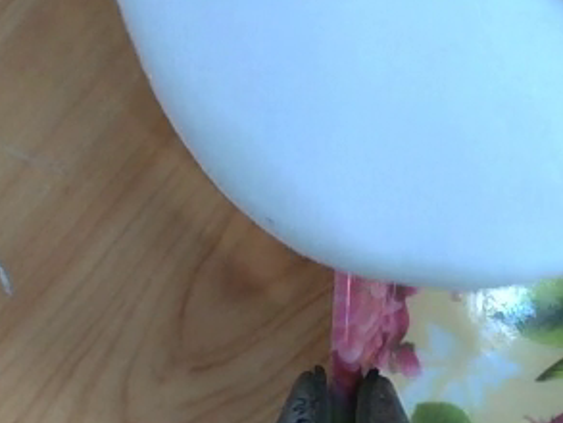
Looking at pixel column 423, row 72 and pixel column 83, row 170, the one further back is pixel column 83, row 170.
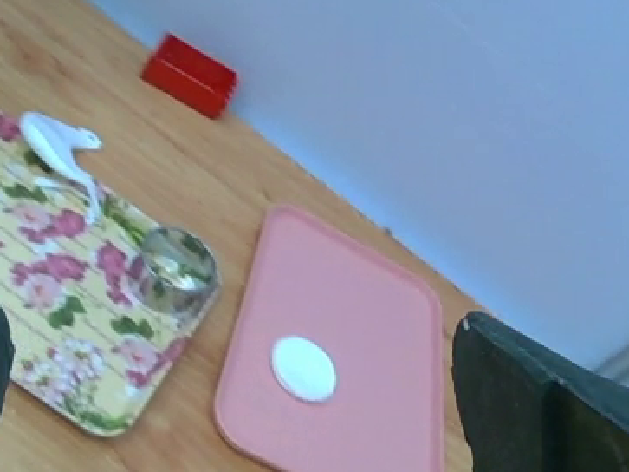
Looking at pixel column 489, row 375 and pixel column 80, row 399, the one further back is pixel column 80, row 399.
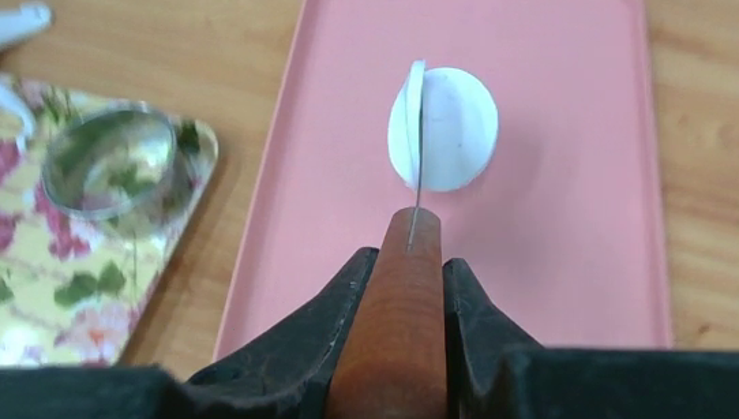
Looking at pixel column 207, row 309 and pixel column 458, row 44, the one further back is pixel column 458, row 44.
